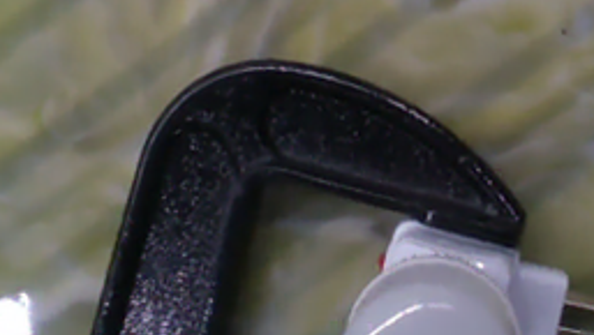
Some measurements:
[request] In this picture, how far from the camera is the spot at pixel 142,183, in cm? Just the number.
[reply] 38.2
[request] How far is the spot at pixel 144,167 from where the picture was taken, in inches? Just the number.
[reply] 15.0
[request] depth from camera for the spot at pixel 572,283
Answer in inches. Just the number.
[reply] 14.5
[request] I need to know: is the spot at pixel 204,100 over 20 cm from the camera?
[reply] yes
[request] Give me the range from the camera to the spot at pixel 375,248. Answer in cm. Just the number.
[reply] 38.2
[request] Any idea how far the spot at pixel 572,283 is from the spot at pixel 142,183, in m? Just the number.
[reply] 0.157
